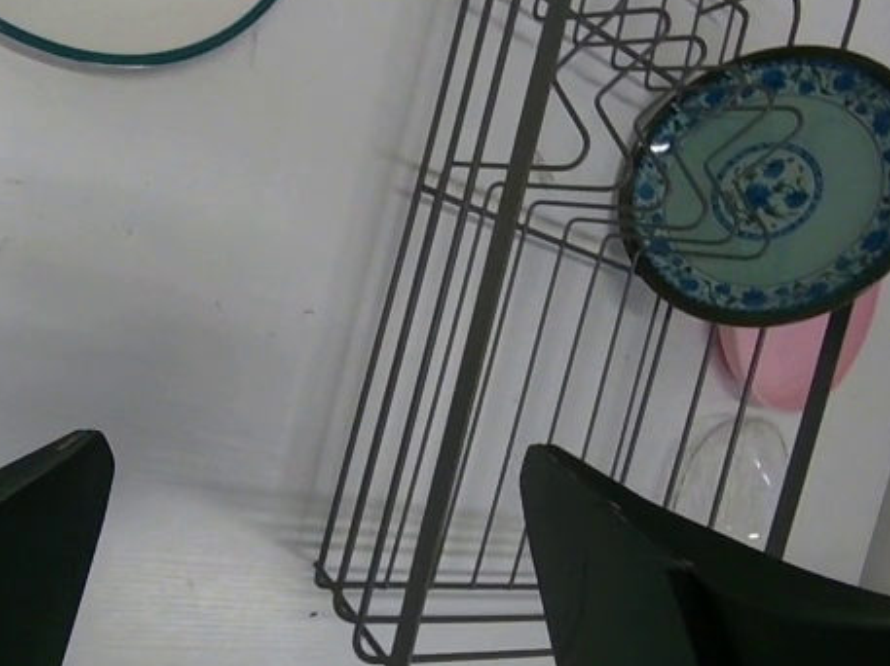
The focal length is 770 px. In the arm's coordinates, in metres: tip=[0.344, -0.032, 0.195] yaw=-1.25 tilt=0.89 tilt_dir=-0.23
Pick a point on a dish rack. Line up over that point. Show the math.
Dish rack: pixel (522, 335)
Going straight down, the gripper lands at: (77, 345)
Offset right in the picture ≈ 0.241 m
Offset up in the picture ≈ -0.010 m
Picture right, in the arm's axes = (cos(yaw), sin(yaw)) = (cos(-1.25), sin(-1.25)) = (0.315, -0.949)
Picture up, in the arm's axes = (-sin(yaw), cos(yaw)) = (0.949, 0.315)
Move = offset right × picture right + offset up × picture up = 0.241 × (0.315, -0.949) + (-0.010) × (0.949, 0.315) = (0.066, -0.232) m
Goal = tip + move = (0.344, -0.032) + (0.066, -0.232) = (0.410, -0.264) m
Length of the move = √(0.066² + (-0.232)²) = 0.241 m
Lined up to begin with (within 0.02 m)? 0.241 ≥ 0.02, so no
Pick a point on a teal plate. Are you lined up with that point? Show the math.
Teal plate: pixel (778, 193)
Going straight down, the gripper lands at: (77, 345)
Offset right in the picture ≈ 0.343 m
Offset up in the picture ≈ 0.069 m
Picture right, in the arm's axes = (cos(yaw), sin(yaw)) = (cos(-1.25), sin(-1.25)) = (0.315, -0.949)
Picture up, in the arm's axes = (-sin(yaw), cos(yaw)) = (0.949, 0.315)
Move = offset right × picture right + offset up × picture up = 0.343 × (0.315, -0.949) + 0.069 × (0.949, 0.315) = (0.174, -0.304) m
Goal = tip + move = (0.344, -0.032) + (0.174, -0.304) = (0.518, -0.336) m
Length of the move = √(0.174² + (-0.304)²) = 0.350 m
Lined up (within 0.02 m)? 0.350 ≥ 0.02, so no
